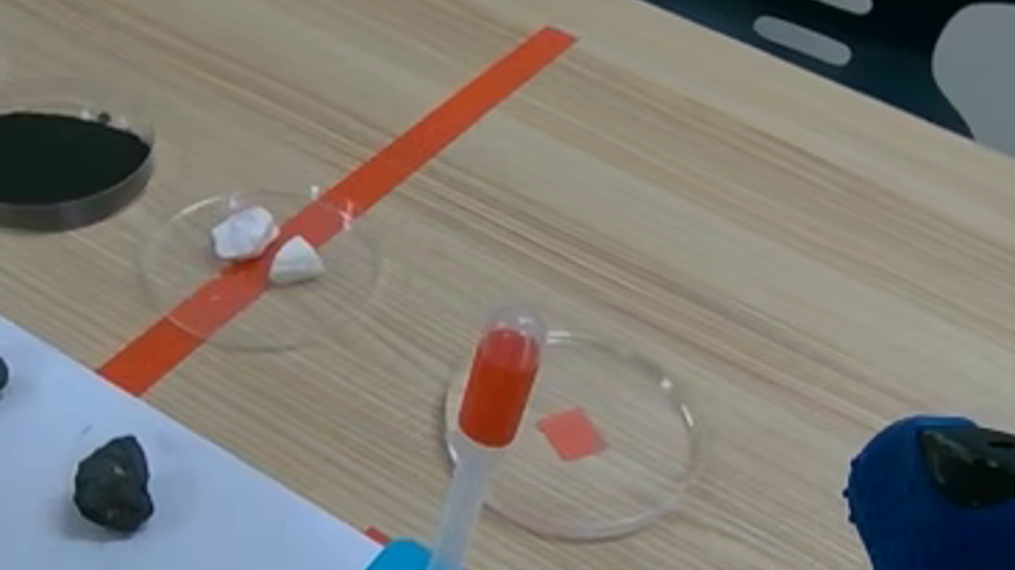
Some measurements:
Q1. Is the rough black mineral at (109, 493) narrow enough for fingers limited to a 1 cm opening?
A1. no

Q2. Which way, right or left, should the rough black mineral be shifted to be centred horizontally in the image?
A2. right

